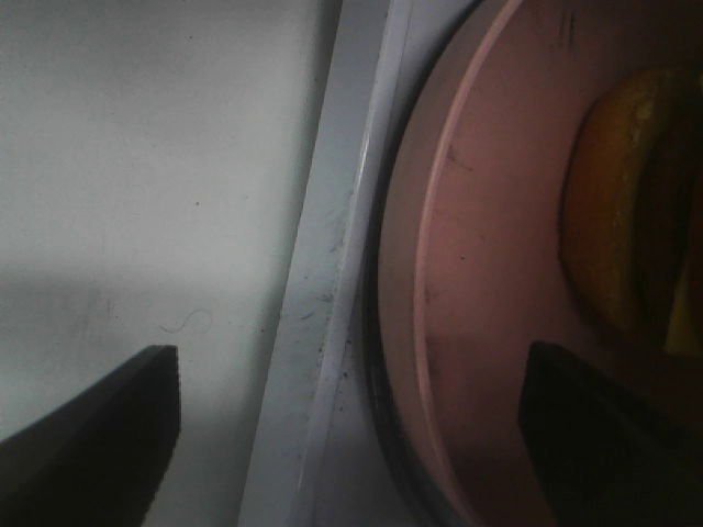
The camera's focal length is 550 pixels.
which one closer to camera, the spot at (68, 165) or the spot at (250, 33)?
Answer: the spot at (68, 165)
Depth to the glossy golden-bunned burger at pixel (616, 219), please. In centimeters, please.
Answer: 19.7 cm
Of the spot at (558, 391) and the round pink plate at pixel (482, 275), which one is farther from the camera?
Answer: the round pink plate at pixel (482, 275)
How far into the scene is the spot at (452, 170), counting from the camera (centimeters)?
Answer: 17.6 cm
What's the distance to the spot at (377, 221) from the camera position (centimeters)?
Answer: 15.8 cm
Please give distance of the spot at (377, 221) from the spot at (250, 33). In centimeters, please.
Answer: 7.9 cm
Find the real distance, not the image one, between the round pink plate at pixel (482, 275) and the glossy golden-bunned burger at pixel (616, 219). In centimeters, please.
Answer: 5.3 cm
